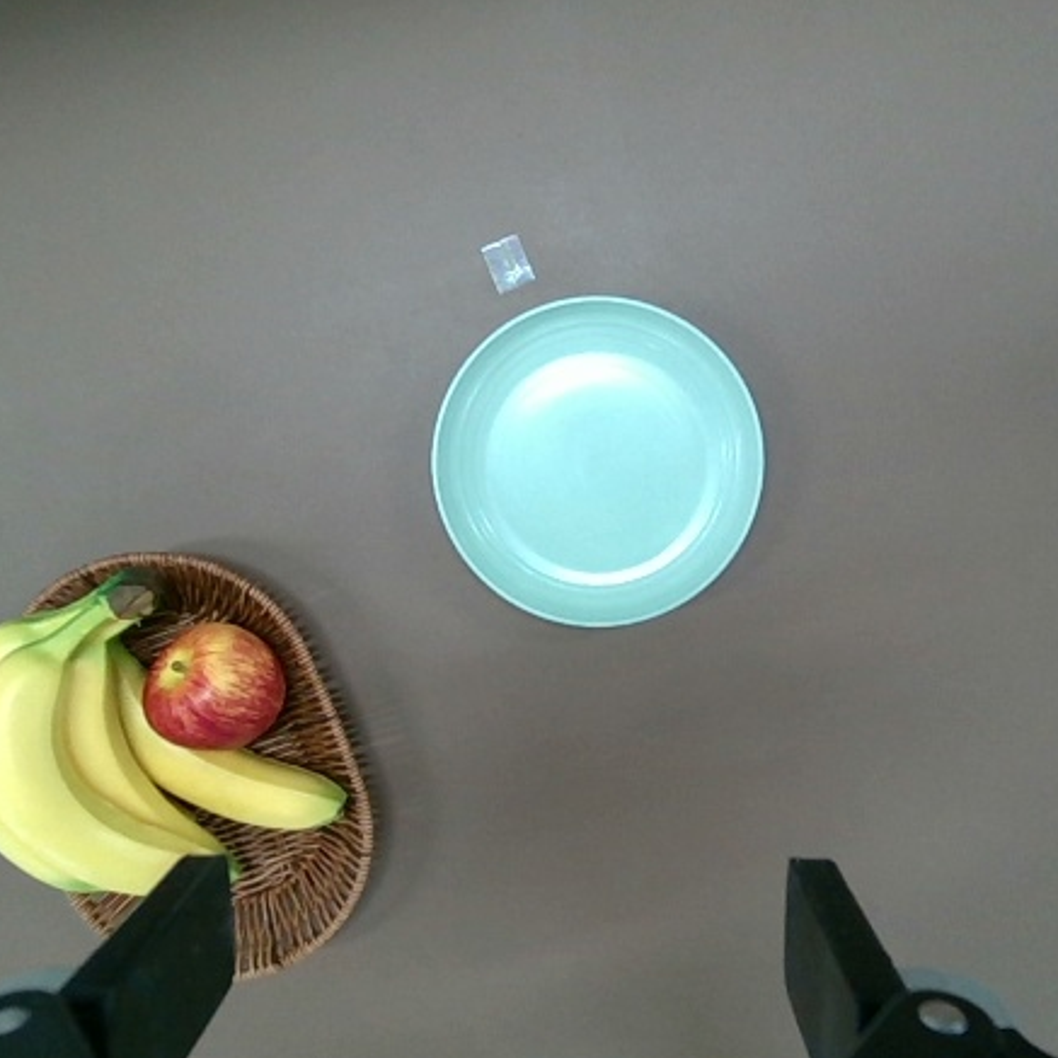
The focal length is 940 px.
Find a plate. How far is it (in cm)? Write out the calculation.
Pixel: (599, 434)
Edges: (452, 534), (746, 387)
Size in pixels = sqrt((746 - 452)^2 + (534 - 387)^2) = 329 px
True size: about 19.6 cm
Distance from the camera = focal length * true size / size in pixels = 940 * 19.6 / 329 = 56.0 cm
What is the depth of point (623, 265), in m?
0.571
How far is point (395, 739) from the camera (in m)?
0.605
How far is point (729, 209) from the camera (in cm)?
56.7
